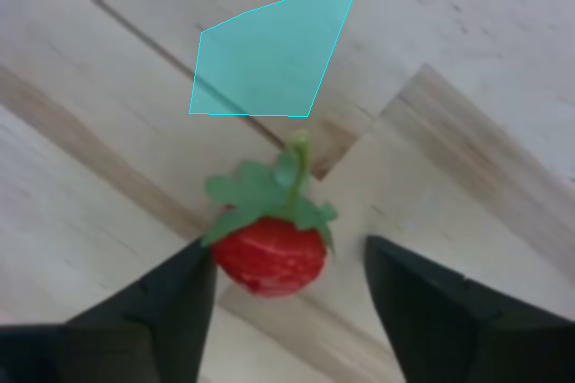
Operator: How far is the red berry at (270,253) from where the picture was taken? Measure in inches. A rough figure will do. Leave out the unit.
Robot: 4
